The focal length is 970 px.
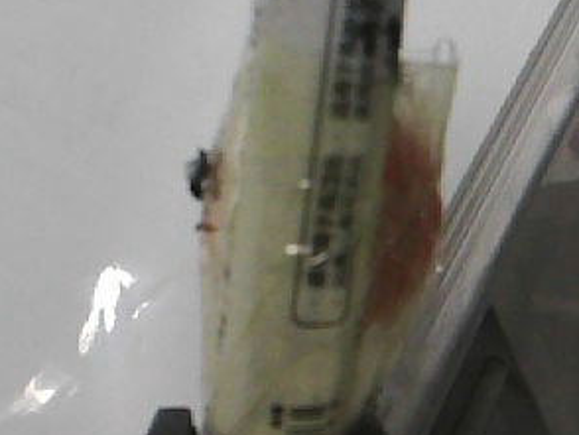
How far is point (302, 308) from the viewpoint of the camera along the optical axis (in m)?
0.095

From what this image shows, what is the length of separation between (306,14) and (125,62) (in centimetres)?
16.8

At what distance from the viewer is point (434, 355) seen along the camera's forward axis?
0.820ft

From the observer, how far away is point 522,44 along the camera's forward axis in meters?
0.303

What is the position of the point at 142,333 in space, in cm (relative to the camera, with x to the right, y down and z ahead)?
(-3.5, 2.7, 22.9)

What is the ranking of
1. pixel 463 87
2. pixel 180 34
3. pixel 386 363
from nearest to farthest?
pixel 386 363
pixel 180 34
pixel 463 87

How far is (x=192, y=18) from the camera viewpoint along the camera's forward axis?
10.24 inches

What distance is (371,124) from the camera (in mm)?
92

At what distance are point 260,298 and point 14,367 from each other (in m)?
0.135

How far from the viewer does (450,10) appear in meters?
0.296

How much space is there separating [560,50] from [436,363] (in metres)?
0.118

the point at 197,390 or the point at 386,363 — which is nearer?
the point at 386,363

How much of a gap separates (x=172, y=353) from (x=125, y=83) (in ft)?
0.230

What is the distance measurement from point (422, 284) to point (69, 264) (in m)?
0.132

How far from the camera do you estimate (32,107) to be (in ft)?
0.770

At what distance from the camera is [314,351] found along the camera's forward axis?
3.81 inches

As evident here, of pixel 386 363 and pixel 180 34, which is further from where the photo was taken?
pixel 180 34

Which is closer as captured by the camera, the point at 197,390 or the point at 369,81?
the point at 369,81

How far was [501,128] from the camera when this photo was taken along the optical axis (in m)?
0.288

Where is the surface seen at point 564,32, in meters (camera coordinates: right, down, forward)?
(0.087, -0.059, 0.311)

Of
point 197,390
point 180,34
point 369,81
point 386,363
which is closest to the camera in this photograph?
point 369,81

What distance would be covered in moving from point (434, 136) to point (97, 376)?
0.134m

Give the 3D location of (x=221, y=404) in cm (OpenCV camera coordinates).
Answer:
(-0.7, 1.9, 10.0)
